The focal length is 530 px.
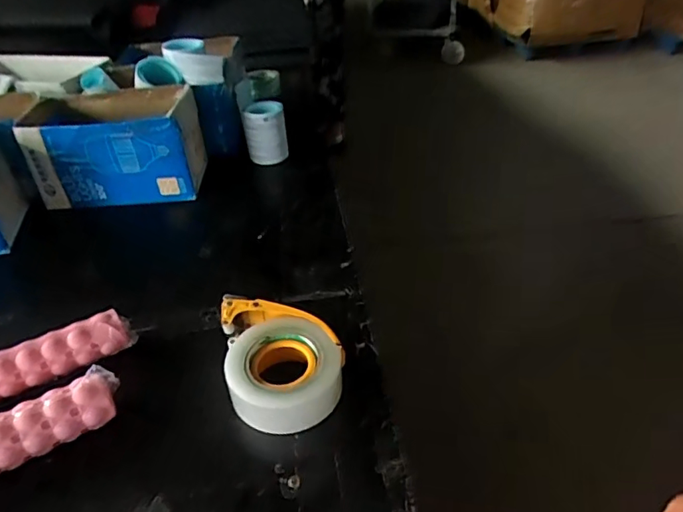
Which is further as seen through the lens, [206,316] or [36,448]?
[206,316]

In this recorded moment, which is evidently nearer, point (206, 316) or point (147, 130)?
point (206, 316)

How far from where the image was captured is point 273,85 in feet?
5.028

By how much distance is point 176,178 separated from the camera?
0.964 meters

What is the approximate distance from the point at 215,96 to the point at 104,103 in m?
0.219

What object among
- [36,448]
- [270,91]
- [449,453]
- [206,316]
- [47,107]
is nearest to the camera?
[36,448]

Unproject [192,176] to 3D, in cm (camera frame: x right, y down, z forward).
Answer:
(-27.8, -14.8, 98.6)

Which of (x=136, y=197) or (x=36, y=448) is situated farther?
(x=136, y=197)

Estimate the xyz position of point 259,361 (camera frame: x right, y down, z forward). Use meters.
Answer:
(-0.093, 0.119, 0.599)

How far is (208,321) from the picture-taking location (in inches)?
27.86

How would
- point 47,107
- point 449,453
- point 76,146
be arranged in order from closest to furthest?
point 76,146 → point 47,107 → point 449,453

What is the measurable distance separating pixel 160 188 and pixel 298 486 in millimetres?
651

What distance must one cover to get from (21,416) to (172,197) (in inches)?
20.90

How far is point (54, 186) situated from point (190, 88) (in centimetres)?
31.3

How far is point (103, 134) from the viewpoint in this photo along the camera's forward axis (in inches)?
35.73

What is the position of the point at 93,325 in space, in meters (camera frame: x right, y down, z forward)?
(-0.300, 0.084, 0.638)

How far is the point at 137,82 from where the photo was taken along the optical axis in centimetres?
105.7

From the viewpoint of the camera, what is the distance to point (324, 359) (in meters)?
0.577

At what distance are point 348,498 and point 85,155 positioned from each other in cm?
74.2

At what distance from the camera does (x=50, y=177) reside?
95.3 cm

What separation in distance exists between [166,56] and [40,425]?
829 mm

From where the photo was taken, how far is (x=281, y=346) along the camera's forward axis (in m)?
0.607

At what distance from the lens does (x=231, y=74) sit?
124.9 cm
